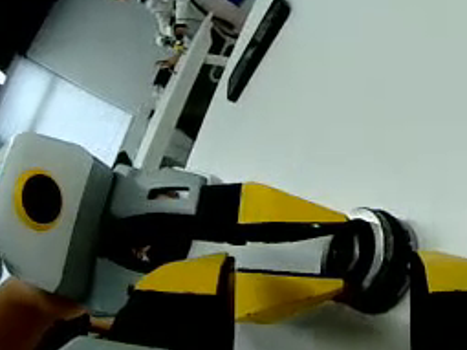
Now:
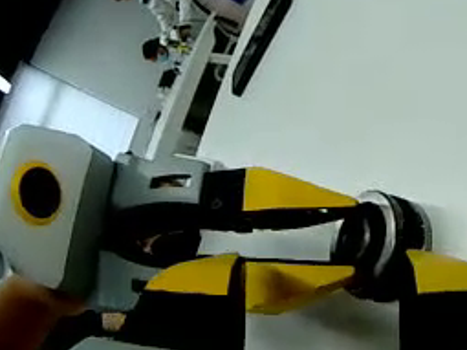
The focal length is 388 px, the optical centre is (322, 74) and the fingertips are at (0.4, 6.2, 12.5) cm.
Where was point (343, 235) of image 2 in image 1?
[333, 249]
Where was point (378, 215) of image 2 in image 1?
[368, 231]
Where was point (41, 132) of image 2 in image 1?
[43, 141]
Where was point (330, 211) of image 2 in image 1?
[322, 226]
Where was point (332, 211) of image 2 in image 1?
[324, 226]
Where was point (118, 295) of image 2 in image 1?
[112, 301]
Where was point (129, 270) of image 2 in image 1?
[124, 276]
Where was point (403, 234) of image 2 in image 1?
[392, 249]
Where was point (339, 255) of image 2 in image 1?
[329, 268]
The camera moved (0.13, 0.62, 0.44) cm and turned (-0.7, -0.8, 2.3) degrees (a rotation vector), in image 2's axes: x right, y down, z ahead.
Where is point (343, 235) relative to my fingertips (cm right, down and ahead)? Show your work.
Match in image 1: (333, 249)
Lens distortion: too large to triangulate
Depth ≈ 14.4 cm
Right of the camera ≈ 0.8 cm
Down from the camera ≈ 6.4 cm
Offset = (right, down, depth) - fingertips = (0.8, 6.4, 14.4) - (0.4, 6.2, 12.5) = (0.4, 0.2, 1.9) cm
Would closing now pinch that exact spot? no
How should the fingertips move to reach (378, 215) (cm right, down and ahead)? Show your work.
Match in image 1: (368, 231)
Lens distortion: too large to triangulate
Depth ≈ 13.5 cm
Right of the camera ≈ 2.0 cm
Down from the camera ≈ 5.2 cm
Offset = (right, down, depth) - fingertips = (2.0, 5.2, 13.5) - (0.4, 6.2, 12.5) = (1.6, -1.0, 1.0) cm
Would closing now pinch that exact spot? maybe
